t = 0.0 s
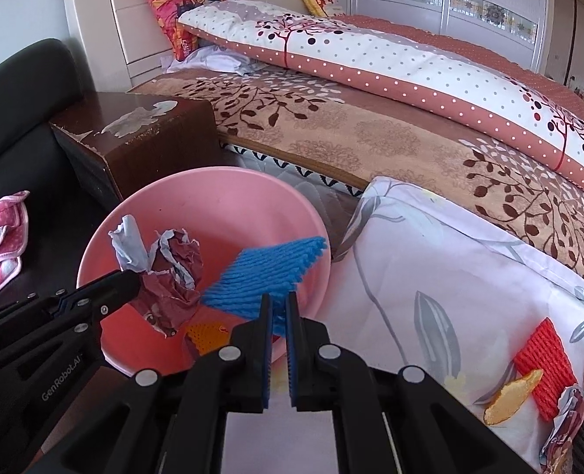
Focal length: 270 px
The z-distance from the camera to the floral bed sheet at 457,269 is 9.1 inches.
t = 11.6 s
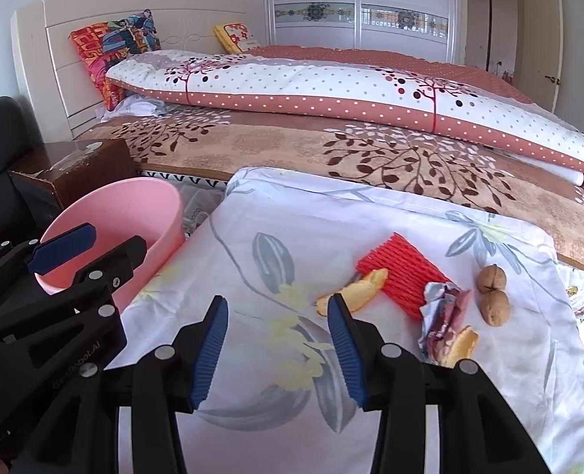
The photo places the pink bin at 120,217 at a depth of 14.8 inches.
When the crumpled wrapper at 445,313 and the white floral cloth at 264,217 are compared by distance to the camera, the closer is the crumpled wrapper.
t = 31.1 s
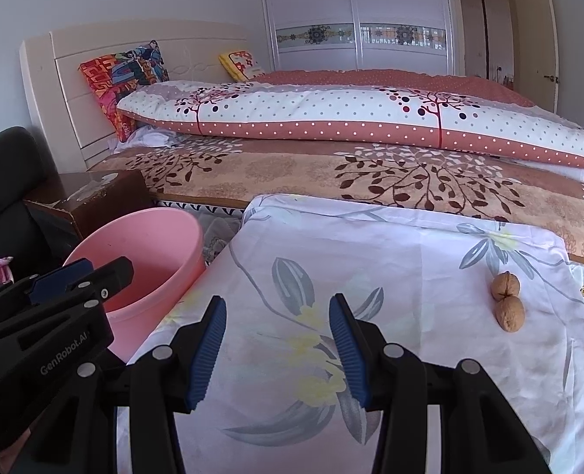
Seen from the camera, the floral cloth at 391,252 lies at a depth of 12.2 inches.
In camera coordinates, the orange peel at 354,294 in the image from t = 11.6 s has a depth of 9.1 inches.
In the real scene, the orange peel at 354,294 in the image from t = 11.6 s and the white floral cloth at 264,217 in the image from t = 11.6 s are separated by 6.1 inches, point to point.
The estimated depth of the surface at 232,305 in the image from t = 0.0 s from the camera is 5.8 inches.
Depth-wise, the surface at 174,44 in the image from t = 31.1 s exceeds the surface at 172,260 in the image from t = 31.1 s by 25.2 inches.
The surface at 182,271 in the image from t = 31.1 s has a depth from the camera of 10.4 inches.
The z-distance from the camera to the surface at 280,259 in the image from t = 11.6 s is 11.1 inches.
